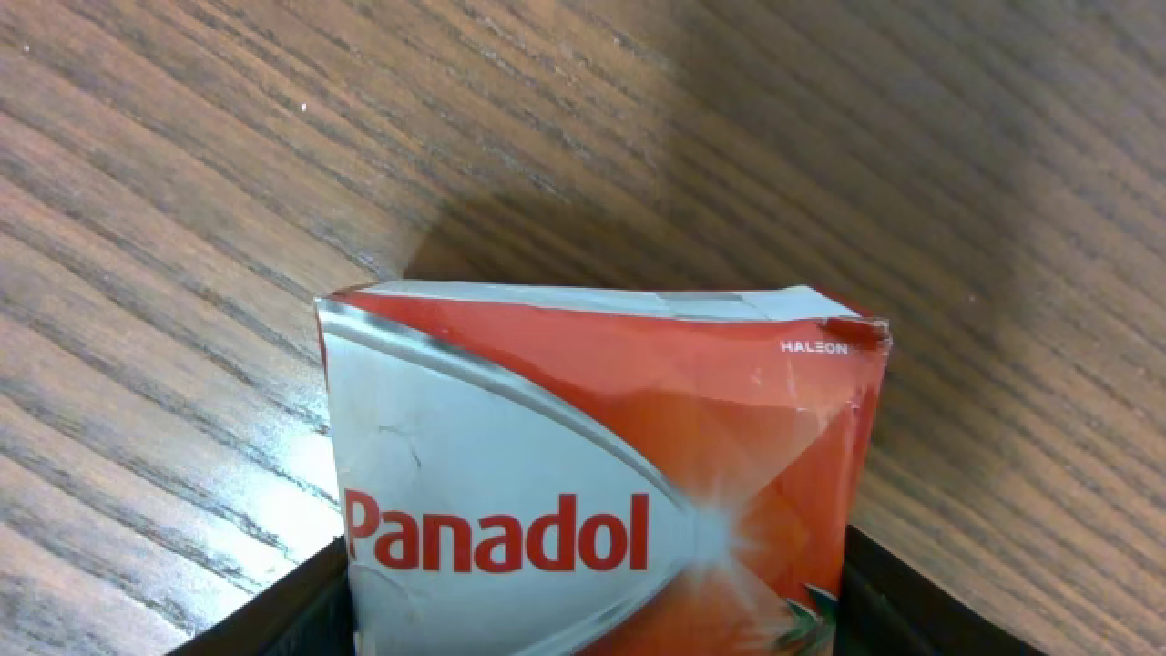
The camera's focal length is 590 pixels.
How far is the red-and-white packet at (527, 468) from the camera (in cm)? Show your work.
Actual size ≈ 6.3 cm
Edges: (337, 466), (857, 472)
Apparent size = √((857 - 337)² + (472 - 466)²) = 520 px
Distance = focal length · actual size / apparent size = 590 · 6.3 / 520 = 7.1 cm
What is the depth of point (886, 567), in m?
0.072
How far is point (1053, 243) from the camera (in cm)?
10.9
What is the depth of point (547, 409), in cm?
7.0
